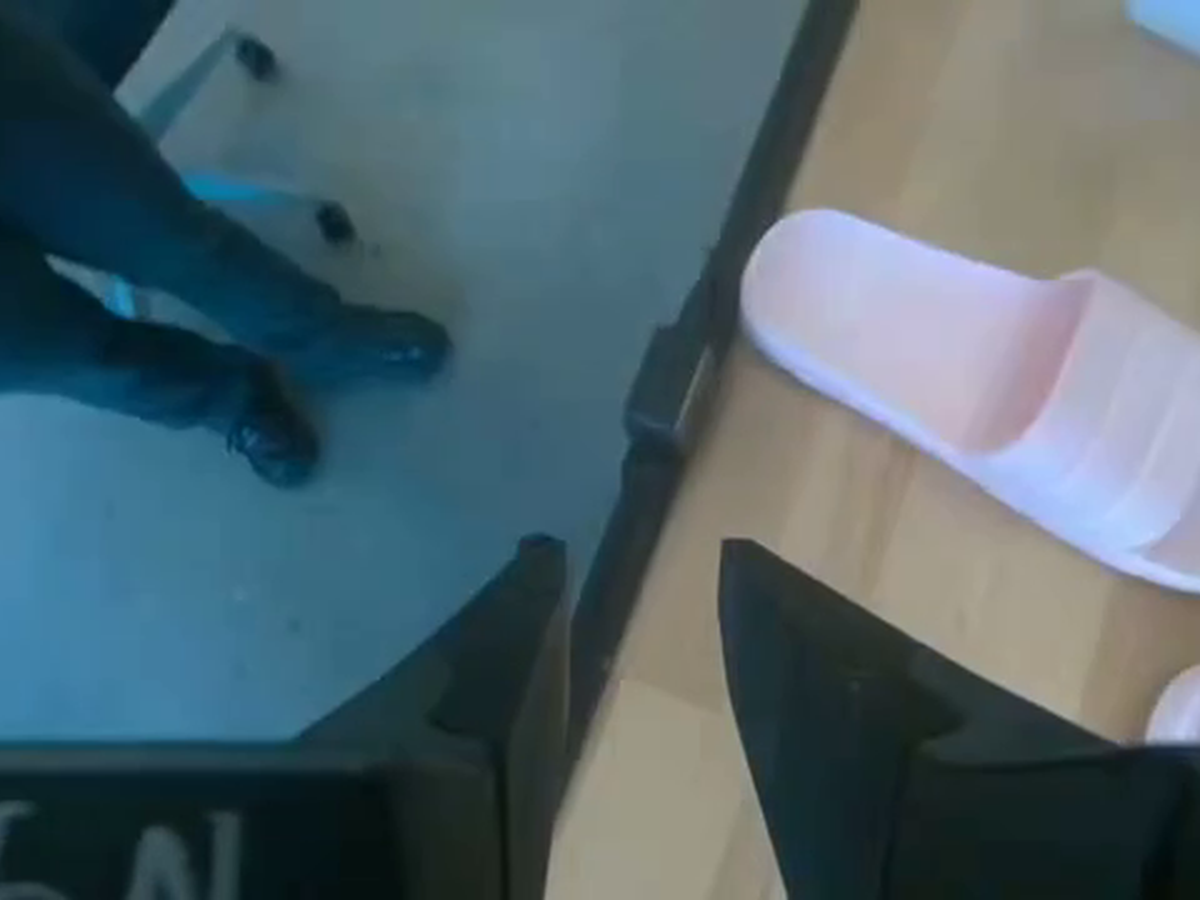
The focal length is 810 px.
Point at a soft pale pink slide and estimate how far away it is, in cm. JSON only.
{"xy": [1133, 451], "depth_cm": 31.1}
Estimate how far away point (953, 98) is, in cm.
40.5
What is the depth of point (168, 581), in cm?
124.4
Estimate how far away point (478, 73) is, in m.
1.36
